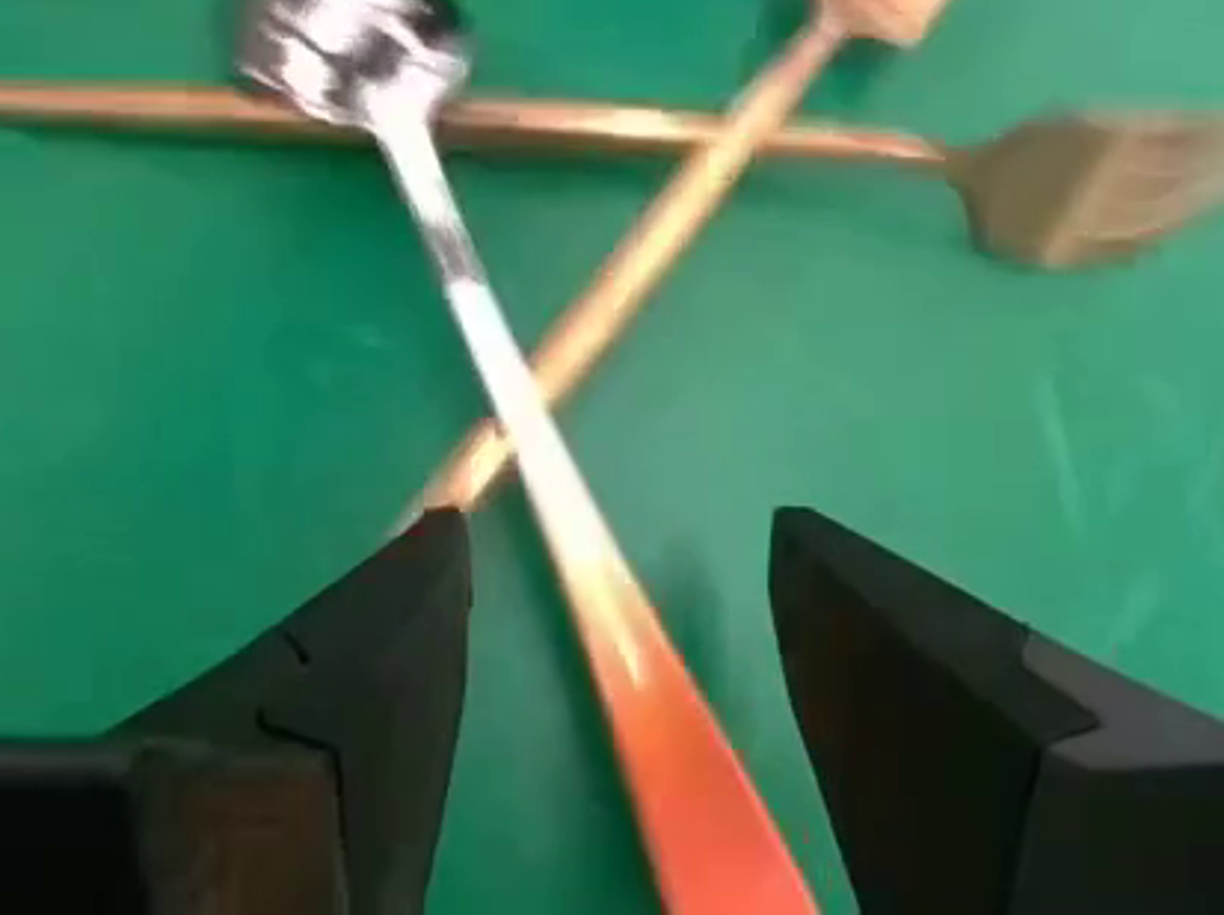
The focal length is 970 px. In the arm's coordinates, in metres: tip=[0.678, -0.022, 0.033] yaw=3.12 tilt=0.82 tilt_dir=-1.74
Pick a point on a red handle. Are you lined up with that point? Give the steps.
Red handle: at (686, 765)
Where the gripper would land if lowered vertically: (627, 548)
Offset right in the picture ≈ 0.004 m
Offset up in the picture ≈ -0.023 m
Picture right, in the arm's axes = (cos(yaw), sin(yaw)) = (cos(3.12), sin(3.12)) = (-1.000, 0.022)
Picture up, in the arm's axes = (-sin(yaw), cos(yaw)) = (-0.022, -1.000)
Move = offset right × picture right + offset up × picture up = 0.004 × (-1.000, 0.022) + (-0.023) × (-0.022, -1.000) = (-0.003, 0.023) m
Goal = tip + move = (0.678, -0.022) + (-0.003, 0.023) = (0.675, 0.001) m
Length of the move = √((-0.003)² + 0.023²) = 0.023 m
Lined up (within 0.02 m)? 0.023 ≥ 0.02, so no
